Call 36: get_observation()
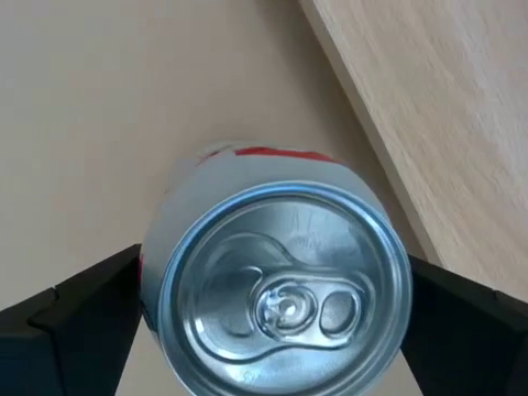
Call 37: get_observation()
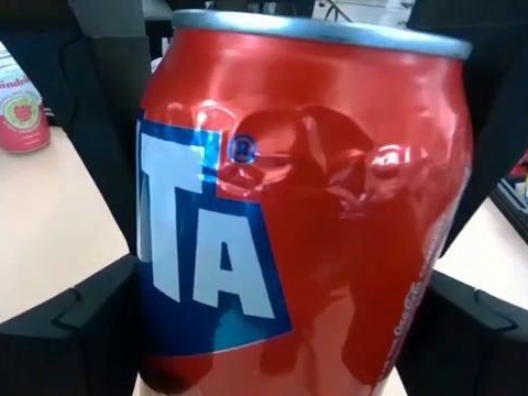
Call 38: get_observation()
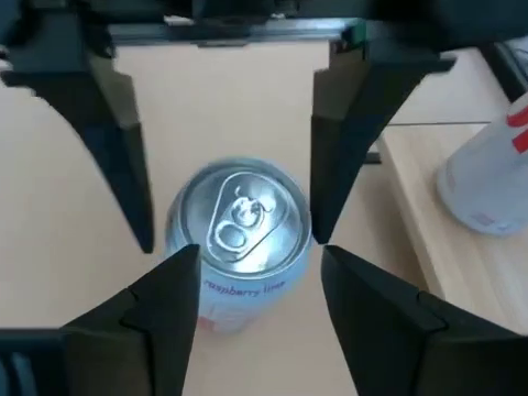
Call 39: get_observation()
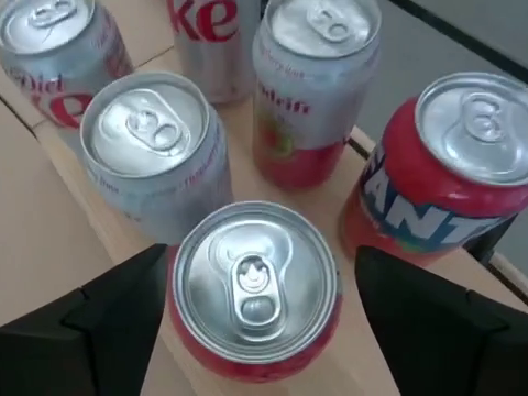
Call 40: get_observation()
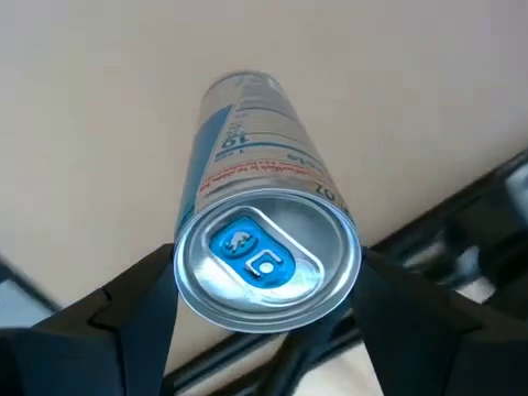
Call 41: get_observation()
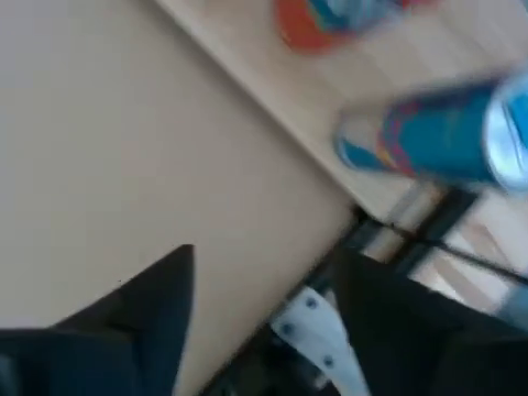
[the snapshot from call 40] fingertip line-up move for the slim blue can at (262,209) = Left: 0.3 cm, up: 2.1 cm
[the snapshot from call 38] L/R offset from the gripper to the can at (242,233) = Left: 0.6 cm
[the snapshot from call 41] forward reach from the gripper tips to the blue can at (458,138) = 5.4 cm
